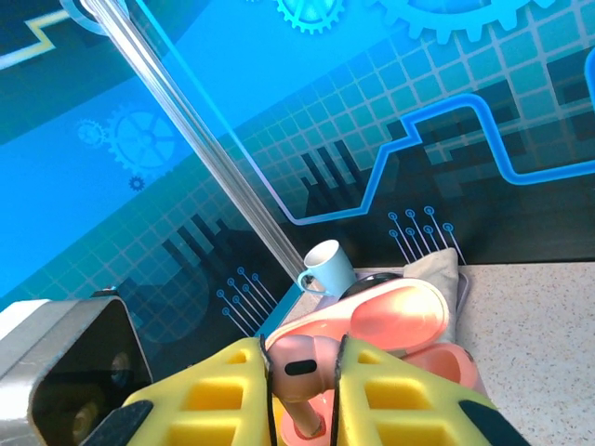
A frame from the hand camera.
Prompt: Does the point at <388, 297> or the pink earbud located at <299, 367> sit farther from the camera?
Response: the point at <388, 297>

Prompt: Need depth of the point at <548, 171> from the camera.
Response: 47.5cm

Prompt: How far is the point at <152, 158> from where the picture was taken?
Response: 76.2cm

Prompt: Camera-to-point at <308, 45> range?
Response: 55.8cm

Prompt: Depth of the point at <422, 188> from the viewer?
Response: 60.4cm

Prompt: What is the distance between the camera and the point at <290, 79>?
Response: 61.4cm

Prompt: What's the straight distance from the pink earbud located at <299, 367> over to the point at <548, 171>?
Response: 52.5cm

